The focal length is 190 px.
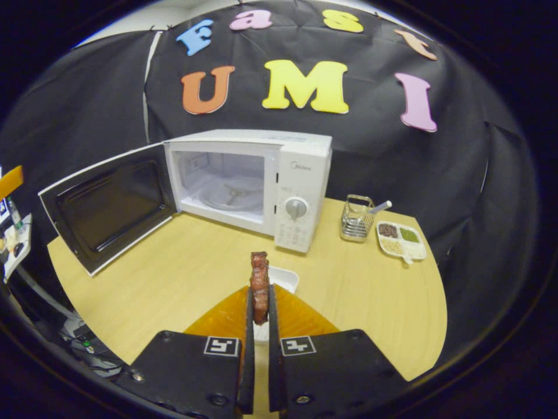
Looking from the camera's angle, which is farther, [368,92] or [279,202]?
[368,92]

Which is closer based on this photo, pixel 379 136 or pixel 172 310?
pixel 172 310

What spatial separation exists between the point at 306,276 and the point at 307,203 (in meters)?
0.17

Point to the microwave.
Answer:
[251,174]

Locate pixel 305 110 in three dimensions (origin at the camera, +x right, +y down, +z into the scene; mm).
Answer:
(118, -439, 640)

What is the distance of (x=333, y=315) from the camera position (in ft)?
0.90

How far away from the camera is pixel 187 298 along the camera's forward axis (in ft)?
0.92

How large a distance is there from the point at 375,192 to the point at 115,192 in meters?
0.88

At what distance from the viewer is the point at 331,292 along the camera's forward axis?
32.4cm

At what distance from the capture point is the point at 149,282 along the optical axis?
29.3 cm

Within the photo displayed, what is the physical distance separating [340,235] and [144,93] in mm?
1262

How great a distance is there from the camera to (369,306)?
0.941 feet

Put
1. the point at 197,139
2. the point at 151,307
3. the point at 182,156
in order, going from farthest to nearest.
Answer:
the point at 182,156 → the point at 197,139 → the point at 151,307

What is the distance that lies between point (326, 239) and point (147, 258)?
18.04 inches

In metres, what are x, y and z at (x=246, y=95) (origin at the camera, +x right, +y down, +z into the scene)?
(-0.117, -0.550, 0.649)

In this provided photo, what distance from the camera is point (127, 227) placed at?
36.7 cm

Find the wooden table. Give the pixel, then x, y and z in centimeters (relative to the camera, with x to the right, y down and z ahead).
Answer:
[182, 273], at (-20.0, 15.5, 33.3)

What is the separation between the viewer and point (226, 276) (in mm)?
345

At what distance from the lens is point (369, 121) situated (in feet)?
1.88
